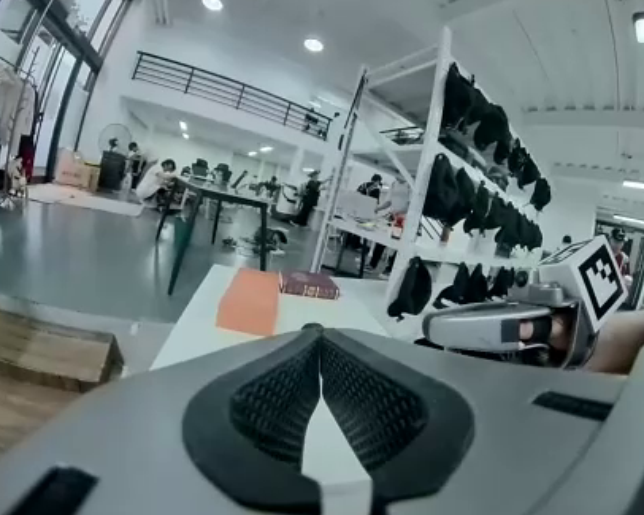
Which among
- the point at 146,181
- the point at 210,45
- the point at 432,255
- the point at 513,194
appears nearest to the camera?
the point at 432,255

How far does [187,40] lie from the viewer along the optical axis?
12.214 feet

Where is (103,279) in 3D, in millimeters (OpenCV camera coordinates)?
(-1440, 205, 1271)

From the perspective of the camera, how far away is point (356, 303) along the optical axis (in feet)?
3.141

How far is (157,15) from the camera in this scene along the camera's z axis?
9.689 feet

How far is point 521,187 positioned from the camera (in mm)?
1415

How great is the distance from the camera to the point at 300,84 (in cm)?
537.2

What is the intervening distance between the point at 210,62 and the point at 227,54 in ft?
1.618

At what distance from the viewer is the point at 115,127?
3.155 m

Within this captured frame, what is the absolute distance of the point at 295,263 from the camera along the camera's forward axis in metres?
2.922

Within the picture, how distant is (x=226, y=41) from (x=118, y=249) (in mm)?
5735

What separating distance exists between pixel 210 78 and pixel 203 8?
165.8 centimetres

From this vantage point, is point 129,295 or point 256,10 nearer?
point 129,295

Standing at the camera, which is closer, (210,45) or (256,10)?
(256,10)

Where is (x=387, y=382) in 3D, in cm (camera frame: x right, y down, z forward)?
(1.9, 3.7, 6.8)

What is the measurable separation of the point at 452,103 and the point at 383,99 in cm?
67.4

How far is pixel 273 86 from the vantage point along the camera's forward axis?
509.6 cm

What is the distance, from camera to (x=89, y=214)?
2.147 metres

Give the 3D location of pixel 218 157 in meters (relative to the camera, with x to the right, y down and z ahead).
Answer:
(-2.693, -2.525, 5.487)

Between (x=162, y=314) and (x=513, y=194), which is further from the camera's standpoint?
(x=513, y=194)

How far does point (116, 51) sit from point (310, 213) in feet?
18.219

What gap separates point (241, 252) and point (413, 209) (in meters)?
2.255

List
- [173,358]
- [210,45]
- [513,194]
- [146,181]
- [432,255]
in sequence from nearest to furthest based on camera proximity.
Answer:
[173,358] → [432,255] → [513,194] → [146,181] → [210,45]
